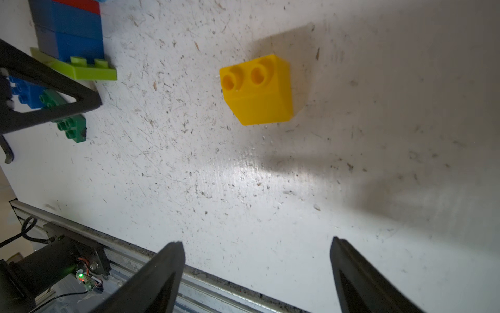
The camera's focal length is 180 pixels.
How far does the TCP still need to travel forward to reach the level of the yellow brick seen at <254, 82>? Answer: 0.030 m
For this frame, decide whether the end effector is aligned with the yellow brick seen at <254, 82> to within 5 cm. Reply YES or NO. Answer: NO
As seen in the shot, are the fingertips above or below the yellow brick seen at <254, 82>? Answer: below
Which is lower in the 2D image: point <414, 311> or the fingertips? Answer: point <414, 311>
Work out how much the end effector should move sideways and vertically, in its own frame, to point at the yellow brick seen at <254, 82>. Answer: 0.001 m left / 0.078 m up
